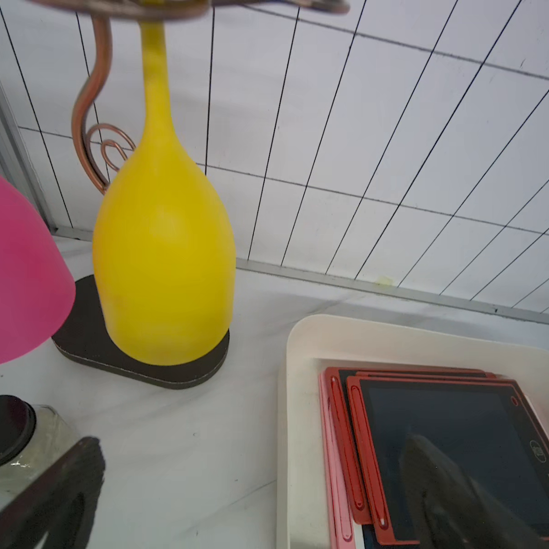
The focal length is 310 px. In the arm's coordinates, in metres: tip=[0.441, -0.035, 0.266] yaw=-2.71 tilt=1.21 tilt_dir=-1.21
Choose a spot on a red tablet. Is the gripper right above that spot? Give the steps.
Red tablet: pixel (472, 416)
Spot straight below the gripper: (194, 529)
Error right in the picture ~ 0.320 m
Error up in the picture ~ 0.104 m
Picture right, in the arm's axes = (cos(yaw), sin(yaw)) = (cos(-2.71), sin(-2.71)) = (-0.908, -0.418)
Picture up, in the arm's axes = (-sin(yaw), cos(yaw)) = (0.418, -0.908)
Move = error right * picture right + error up * picture up = 0.320 * (-0.908, -0.418) + 0.104 * (0.418, -0.908) = (-0.247, -0.228) m
New position = tip + move = (0.441, -0.035) + (-0.247, -0.228) = (0.194, -0.263) m
Distance to move = sqrt((-0.247)**2 + (-0.228)**2) = 0.336 m
Lined up (within 0.02 m)? 0.336 >= 0.02, so no
